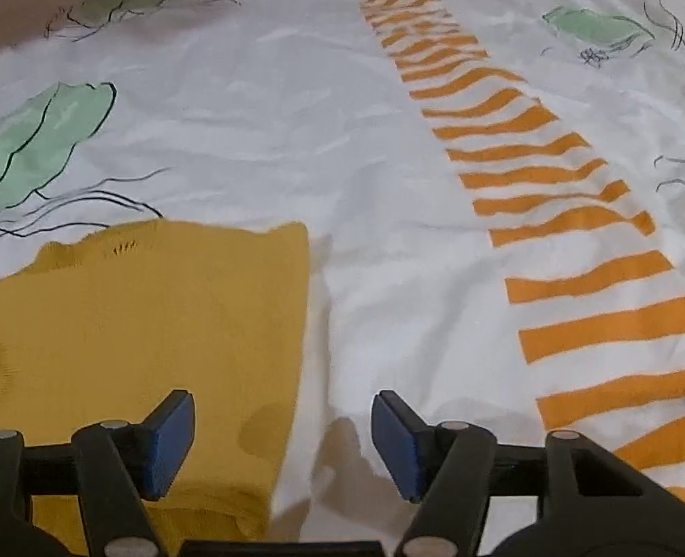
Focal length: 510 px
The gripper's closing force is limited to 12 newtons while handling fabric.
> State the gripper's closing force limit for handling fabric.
12 newtons
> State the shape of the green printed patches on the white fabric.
Leaf-like, with curved edges
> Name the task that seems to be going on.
Handling or folding a cloth item
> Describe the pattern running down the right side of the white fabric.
It is a band of orange stripes separated by white gaps.
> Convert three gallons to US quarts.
Three US gallons equal 12 US quarts.
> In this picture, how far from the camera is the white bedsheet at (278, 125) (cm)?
35.1
